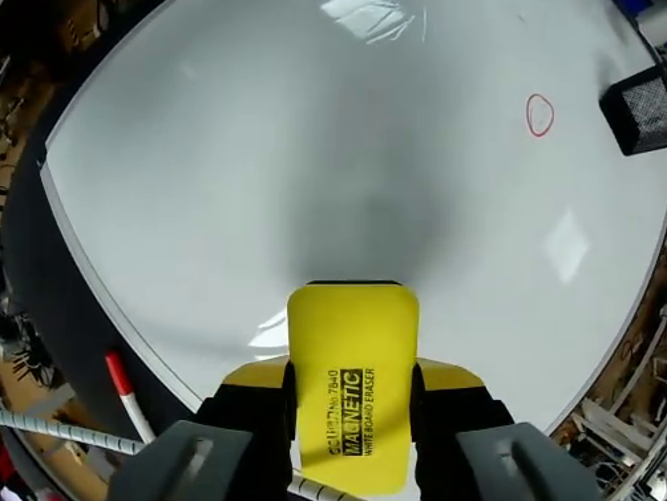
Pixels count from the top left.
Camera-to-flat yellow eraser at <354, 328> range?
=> 9.0 cm.
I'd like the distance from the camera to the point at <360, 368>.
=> 8.8 cm.
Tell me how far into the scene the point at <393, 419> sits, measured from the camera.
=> 8.7 cm.
